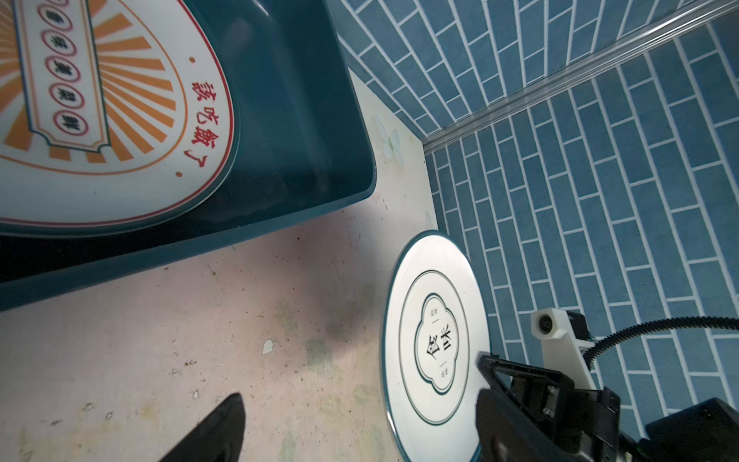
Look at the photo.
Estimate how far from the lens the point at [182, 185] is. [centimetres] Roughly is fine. Its depth is about 16 centimetres.
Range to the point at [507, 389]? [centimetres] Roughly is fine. Maybe 25 centimetres.
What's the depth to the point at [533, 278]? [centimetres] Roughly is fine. Around 63 centimetres.
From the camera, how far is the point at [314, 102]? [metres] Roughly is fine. 0.31 metres or so.
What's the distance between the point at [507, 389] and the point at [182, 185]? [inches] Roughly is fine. Roughly 12 inches in a straight line.
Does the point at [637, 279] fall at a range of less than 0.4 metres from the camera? no
